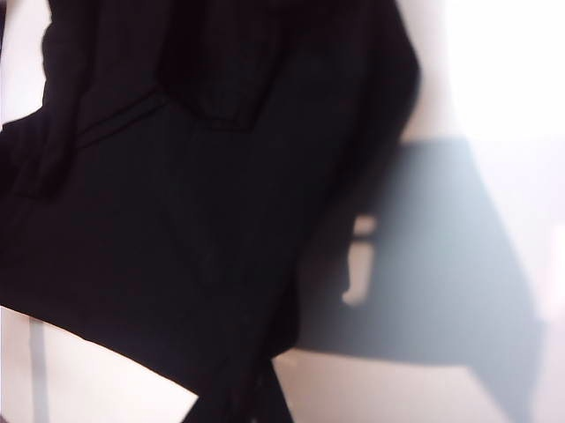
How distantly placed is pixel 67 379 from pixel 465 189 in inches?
14.88

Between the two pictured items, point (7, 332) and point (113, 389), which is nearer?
point (113, 389)

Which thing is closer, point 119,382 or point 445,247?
point 445,247

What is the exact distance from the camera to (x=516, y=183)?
0.381 feet

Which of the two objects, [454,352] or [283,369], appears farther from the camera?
[283,369]

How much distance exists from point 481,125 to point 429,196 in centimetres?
2.7

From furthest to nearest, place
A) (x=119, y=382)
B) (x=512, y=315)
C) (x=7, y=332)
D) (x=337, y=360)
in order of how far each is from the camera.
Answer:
(x=7, y=332)
(x=119, y=382)
(x=337, y=360)
(x=512, y=315)

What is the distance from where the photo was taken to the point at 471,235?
12.5 cm

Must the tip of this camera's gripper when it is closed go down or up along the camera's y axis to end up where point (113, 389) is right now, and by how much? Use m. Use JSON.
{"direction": "down", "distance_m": 0.094}

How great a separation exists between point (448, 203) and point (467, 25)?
0.056m

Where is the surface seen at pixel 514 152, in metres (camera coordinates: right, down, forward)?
(0.066, -0.017, 0.117)

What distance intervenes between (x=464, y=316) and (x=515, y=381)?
0.070ft

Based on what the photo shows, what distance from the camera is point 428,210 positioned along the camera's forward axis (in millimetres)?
135

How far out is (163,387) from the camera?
0.243 metres

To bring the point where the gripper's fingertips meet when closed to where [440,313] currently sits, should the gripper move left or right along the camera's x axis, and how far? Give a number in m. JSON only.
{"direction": "right", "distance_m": 0.059}

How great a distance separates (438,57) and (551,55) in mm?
34

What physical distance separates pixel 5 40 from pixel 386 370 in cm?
75.3

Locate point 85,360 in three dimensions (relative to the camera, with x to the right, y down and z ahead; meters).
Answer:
(-0.166, 0.124, 0.331)

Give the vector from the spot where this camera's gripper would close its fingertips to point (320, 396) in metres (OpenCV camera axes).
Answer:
(0.023, 0.039, 0.069)

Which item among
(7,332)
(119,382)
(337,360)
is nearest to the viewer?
(337,360)

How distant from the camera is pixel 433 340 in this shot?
0.133 metres

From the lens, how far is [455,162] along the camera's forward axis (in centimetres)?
12.9

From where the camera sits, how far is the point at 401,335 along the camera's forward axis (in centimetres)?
14.1

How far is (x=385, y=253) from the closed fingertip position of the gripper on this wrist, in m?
0.071

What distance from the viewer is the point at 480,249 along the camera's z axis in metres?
0.123

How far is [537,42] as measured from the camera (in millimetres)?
112

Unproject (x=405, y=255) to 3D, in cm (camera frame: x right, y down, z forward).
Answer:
(4.1, 1.6, 14.1)
